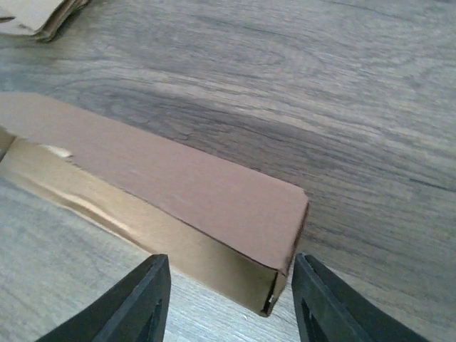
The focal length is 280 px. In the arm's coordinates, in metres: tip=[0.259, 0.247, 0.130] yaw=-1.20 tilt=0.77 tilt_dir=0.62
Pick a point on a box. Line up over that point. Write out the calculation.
Box: at (226, 221)
Where the gripper would land: (266, 264)
Error right in the image ≈ 0.000 m
Error up in the image ≈ 0.016 m
Image right, in the arm's axes = (cos(yaw), sin(yaw)) = (cos(-1.20), sin(-1.20)) = (0.362, -0.932)
Image up, in the arm's axes = (-sin(yaw), cos(yaw)) = (0.932, 0.362)
Move = error right * image right + error up * image up = 0.000 * (0.362, -0.932) + 0.016 * (0.932, 0.362) = (0.015, 0.006) m
Target = tip + move = (0.259, 0.247) + (0.015, 0.006) = (0.274, 0.253) m
Length of the move = sqrt(0.015^2 + 0.006^2) = 0.016 m
Already lined up (within 0.02 m)? 0.016 < 0.02, so yes
